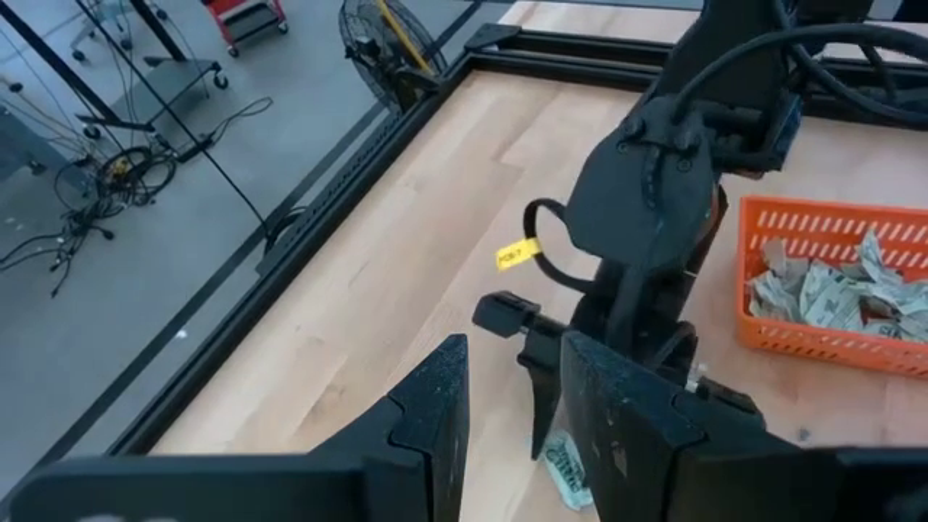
Prompt: Compared with the jaws, is the orange tray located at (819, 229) on the left or the right?
Response: right

Prompt: find the forward offset of the orange tray from the fingertips along the tool axis
Response: 9.6 inches

